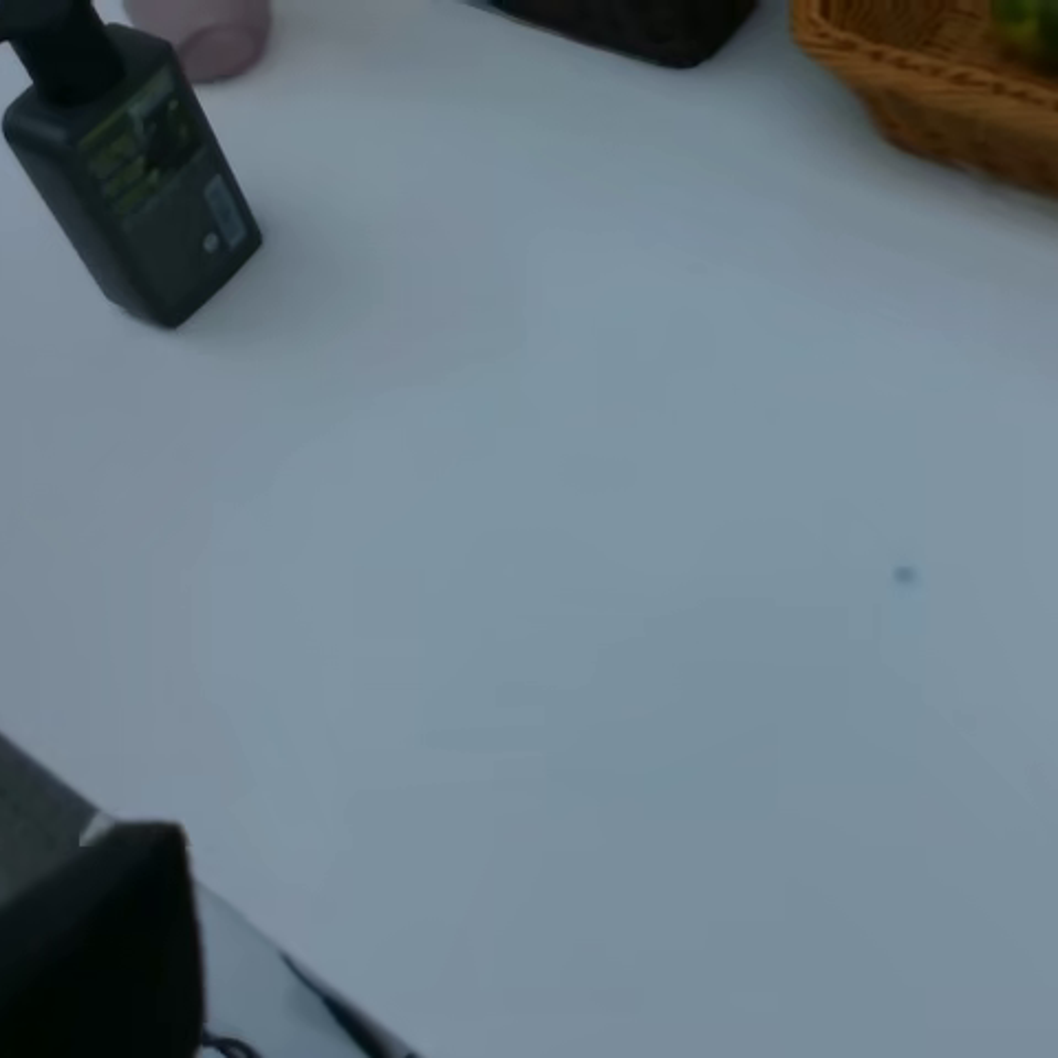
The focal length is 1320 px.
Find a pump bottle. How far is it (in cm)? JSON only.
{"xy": [124, 177], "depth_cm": 49.3}
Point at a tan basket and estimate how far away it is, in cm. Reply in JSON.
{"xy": [1041, 135], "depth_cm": 48.4}
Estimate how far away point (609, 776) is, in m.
0.420
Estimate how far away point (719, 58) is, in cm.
61.9
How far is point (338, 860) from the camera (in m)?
0.414
